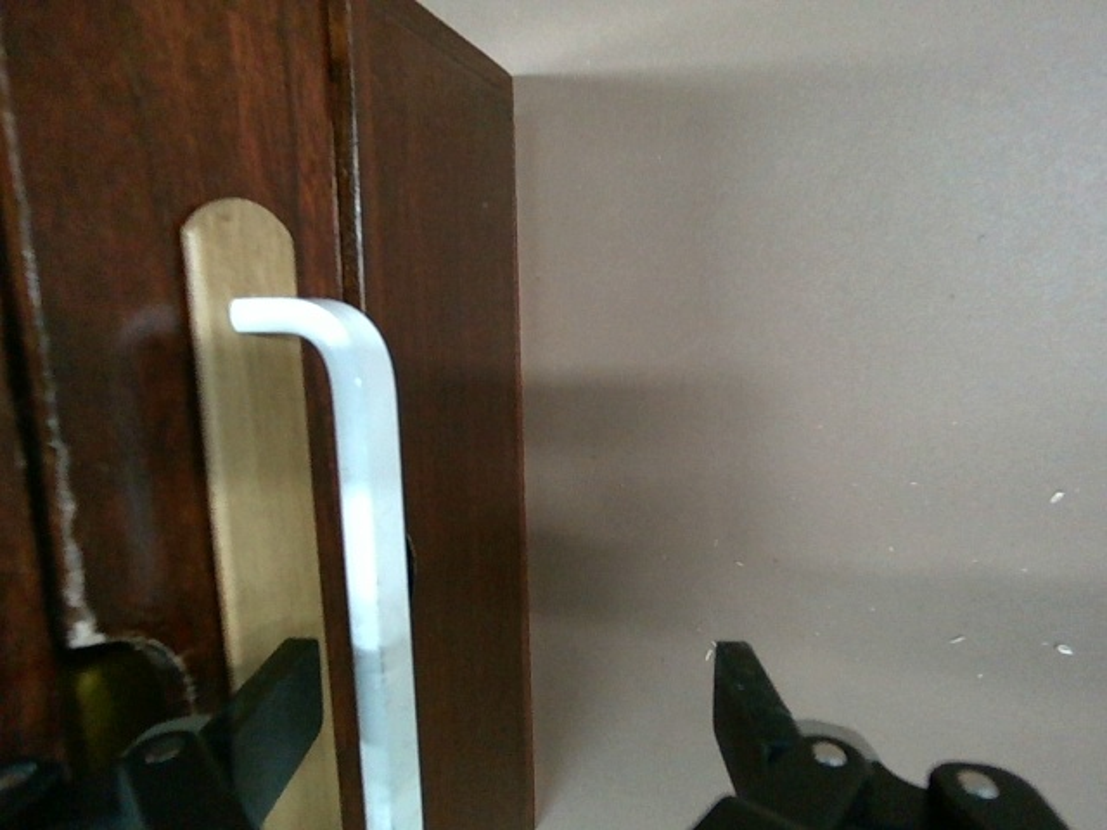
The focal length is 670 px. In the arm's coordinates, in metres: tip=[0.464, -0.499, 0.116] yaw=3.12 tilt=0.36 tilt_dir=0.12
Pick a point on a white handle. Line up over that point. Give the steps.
White handle: at (351, 346)
Where the gripper would land: (640, 531)
Error right in the image ≈ -0.021 m
Error up in the image ≈ 0.082 m
Image right, in the arm's axes = (cos(yaw), sin(yaw)) = (cos(3.12), sin(3.12)) = (-1.000, 0.022)
Image up, in the arm's axes = (-sin(yaw), cos(yaw)) = (-0.022, -1.000)
Move = error right · image right + error up · image up = -0.021 · (-1.000, 0.022) + 0.082 · (-0.022, -1.000) = (0.019, -0.082) m
New position = tip + move = (0.464, -0.499) + (0.019, -0.082) = (0.483, -0.581) m
Length of the move = √(0.019² + (-0.082)²) = 0.084 m
Lined up before moving (within 0.02 m)? 0.084 ≥ 0.02, so no
